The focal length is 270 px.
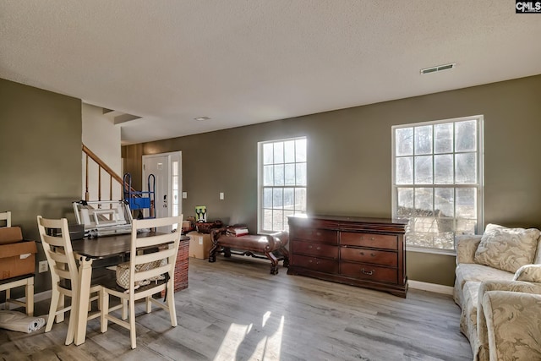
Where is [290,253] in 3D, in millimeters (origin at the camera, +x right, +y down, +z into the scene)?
(285, 1042, 3920)

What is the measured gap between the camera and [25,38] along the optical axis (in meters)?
2.08

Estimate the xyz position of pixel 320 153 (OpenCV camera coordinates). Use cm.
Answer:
(76, -41, 415)

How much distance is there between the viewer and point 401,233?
311 centimetres

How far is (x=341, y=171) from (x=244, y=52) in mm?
2275

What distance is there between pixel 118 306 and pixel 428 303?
310 centimetres

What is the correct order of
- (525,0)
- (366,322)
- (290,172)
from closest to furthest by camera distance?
1. (525,0)
2. (366,322)
3. (290,172)

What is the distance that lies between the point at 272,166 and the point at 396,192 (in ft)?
6.73

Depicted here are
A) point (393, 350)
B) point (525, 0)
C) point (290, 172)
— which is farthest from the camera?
point (290, 172)

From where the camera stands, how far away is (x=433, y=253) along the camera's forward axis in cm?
331

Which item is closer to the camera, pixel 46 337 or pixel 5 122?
pixel 46 337

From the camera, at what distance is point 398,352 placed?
6.79ft

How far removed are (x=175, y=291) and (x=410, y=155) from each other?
3.38m

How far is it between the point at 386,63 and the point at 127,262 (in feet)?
9.80

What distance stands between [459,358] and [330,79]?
262 centimetres

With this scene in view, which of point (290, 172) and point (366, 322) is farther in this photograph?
point (290, 172)

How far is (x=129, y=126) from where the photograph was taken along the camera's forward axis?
16.2 feet

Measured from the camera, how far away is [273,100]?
3.53 metres

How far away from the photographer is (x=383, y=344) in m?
2.17

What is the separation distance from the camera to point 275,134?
4.62 metres

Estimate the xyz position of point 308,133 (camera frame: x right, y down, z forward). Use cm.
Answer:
(60, -74, 426)

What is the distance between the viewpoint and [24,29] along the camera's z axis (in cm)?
196

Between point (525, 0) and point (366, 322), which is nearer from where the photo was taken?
point (525, 0)
